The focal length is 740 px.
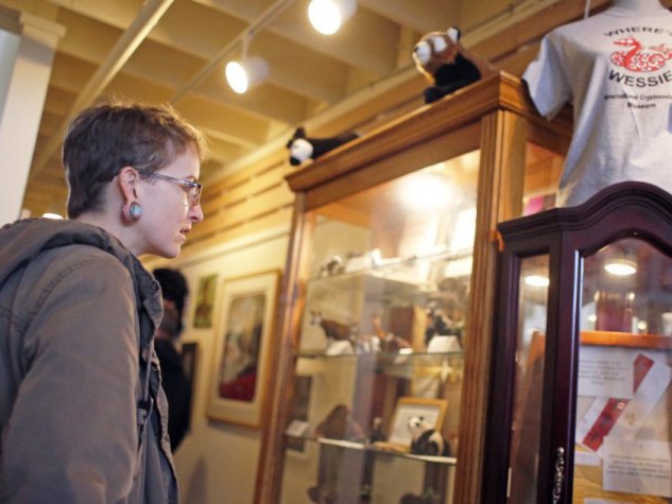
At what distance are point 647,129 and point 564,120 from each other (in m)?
0.36

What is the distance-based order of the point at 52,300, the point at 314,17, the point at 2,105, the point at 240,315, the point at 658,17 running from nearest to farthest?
the point at 52,300 < the point at 658,17 < the point at 314,17 < the point at 2,105 < the point at 240,315

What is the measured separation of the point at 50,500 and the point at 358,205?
82.1 inches

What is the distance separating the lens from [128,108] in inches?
49.8

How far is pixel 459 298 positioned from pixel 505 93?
643mm

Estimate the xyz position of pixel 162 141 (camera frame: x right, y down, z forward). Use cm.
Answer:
(-30, -19, 126)

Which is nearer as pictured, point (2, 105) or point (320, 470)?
point (320, 470)

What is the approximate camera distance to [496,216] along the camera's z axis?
200cm

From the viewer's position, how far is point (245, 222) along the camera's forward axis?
4.78 metres

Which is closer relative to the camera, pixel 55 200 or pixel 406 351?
pixel 406 351

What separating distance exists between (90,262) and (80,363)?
16 centimetres

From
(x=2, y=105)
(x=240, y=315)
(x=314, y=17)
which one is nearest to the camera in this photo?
(x=314, y=17)

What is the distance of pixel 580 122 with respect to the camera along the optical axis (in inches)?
78.2

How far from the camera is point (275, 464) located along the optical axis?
281 centimetres

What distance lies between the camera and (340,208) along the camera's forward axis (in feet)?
9.52

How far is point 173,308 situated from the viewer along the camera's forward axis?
355cm

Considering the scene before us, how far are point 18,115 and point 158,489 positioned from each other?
258 cm

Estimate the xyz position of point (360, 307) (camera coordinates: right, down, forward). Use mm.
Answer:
(95, 214, 2855)

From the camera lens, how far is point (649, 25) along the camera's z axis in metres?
1.98

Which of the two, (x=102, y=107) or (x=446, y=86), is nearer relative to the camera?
(x=102, y=107)

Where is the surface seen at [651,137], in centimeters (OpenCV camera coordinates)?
(79, -29, 185)

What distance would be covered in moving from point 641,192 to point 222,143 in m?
3.80

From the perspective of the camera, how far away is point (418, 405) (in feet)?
8.26
